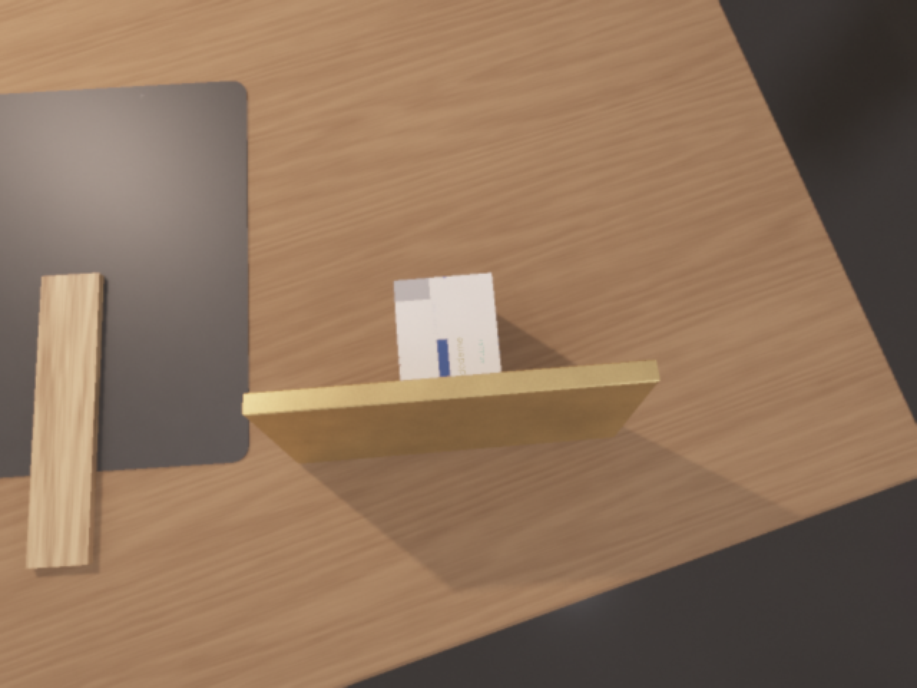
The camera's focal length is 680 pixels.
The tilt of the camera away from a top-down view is 11°.
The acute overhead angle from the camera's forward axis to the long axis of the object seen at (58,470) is 4°.
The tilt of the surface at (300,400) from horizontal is 11°.
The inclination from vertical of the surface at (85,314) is 90°.
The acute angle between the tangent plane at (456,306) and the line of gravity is 90°.
